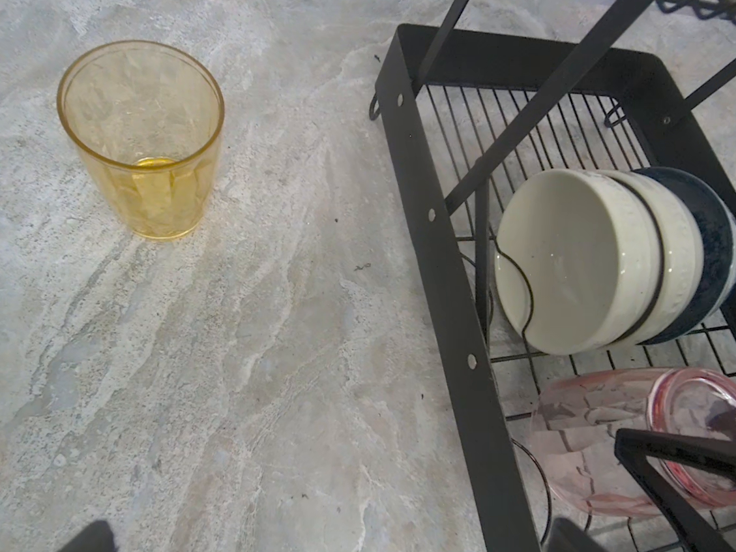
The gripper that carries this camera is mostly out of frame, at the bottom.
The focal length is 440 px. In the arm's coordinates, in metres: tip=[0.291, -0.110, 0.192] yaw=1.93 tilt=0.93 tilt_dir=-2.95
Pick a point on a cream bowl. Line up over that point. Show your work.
Cream bowl: at (578, 239)
Spot straight below the gripper: (258, 526)
Offset right in the picture ~ 0.180 m
Offset up in the picture ~ 0.149 m
Picture right, in the arm's axes = (cos(yaw), sin(yaw)) = (cos(1.93), sin(1.93)) = (-0.352, 0.936)
Picture up, in the arm's axes = (-sin(yaw), cos(yaw)) = (-0.936, -0.352)
Move = offset right * picture right + offset up * picture up = 0.180 * (-0.352, 0.936) + 0.149 * (-0.936, -0.352) = (-0.203, 0.116) m
Target = tip + move = (0.291, -0.110) + (-0.203, 0.116) = (0.088, 0.006) m
Length of the move = sqrt((-0.203)**2 + 0.116**2) = 0.234 m
Lined up before the move (within 0.02 m)? 0.234 >= 0.02, so no
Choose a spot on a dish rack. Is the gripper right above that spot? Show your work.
Dish rack: at (495, 108)
Spot straight below the gripper: (258, 526)
Offset right in the picture ~ 0.211 m
Offset up in the picture ~ 0.347 m
Picture right, in the arm's axes = (cos(yaw), sin(yaw)) = (cos(1.93), sin(1.93)) = (-0.352, 0.936)
Picture up, in the arm's axes = (-sin(yaw), cos(yaw)) = (-0.936, -0.352)
Move = offset right * picture right + offset up * picture up = 0.211 * (-0.352, 0.936) + 0.347 * (-0.936, -0.352) = (-0.399, 0.075) m
Target = tip + move = (0.291, -0.110) + (-0.399, 0.075) = (-0.108, -0.035) m
Length of the move = sqrt((-0.399)**2 + 0.075**2) = 0.406 m
Lined up (within 0.02 m)? 0.406 >= 0.02, so no
